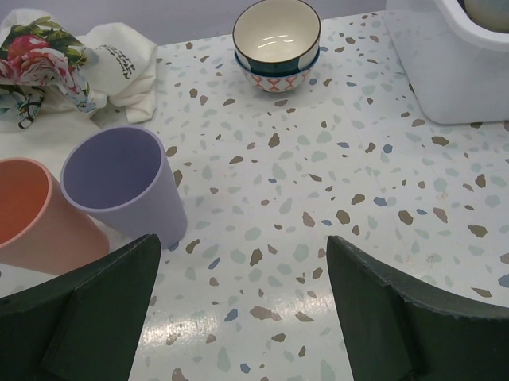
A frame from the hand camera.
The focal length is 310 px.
If the robot shifts sideways to the camera's right, does it go away from or toward the orange cup @ (x=50, y=237)? Answer in JSON.
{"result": "away from"}
Which way, right or left, should a helper shove the orange cup @ (x=50, y=237), as seen by the camera, so the gap between it and the gripper shrinks? Answer in JSON.
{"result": "right"}
